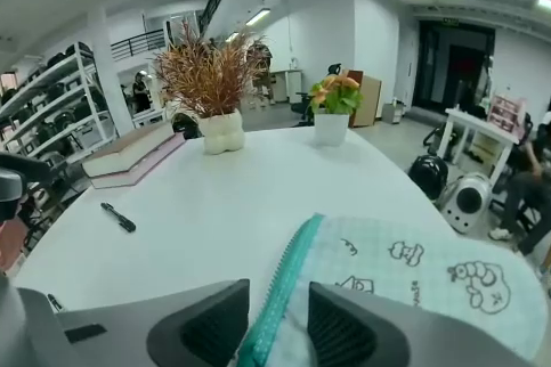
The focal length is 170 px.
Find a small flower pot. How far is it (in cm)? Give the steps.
Location: (224, 133)
Opposite edges: (218, 115), (226, 151)
Span in pixels = sqrt((226 - 218)^2 + (151 - 115)^2) = 37 px
True span: about 7.5 cm
Distance = focal length * true span / span in pixels = 170 * 7.5 / 37 = 34.5 cm
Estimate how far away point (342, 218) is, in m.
0.184
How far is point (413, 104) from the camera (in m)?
3.373
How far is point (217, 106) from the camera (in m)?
0.297
